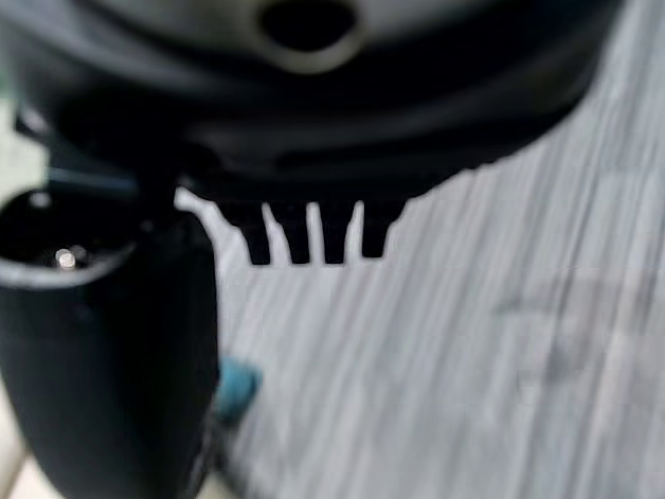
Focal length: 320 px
**Question:** From the viewpoint of this shot, is the spot at x=146, y=71 under 9.5 cm away?
**Answer:** yep

**Question:** Tell me the distance from the camera to the spot at x=510, y=70. Use cm.
**Answer:** ~5.0 cm

**Question:** Tell me how far into the scene the spot at x=245, y=167 sits, measured from the camera. Use cm.
**Answer:** ~6.4 cm

**Question:** Tell me the distance from the viewpoint to the spot at x=211, y=298. Use cm.
**Answer:** ~8.1 cm

**Question:** which of the spot at x=120, y=35 and the spot at x=101, y=417 does the camera see from farther away
**Answer:** the spot at x=101, y=417

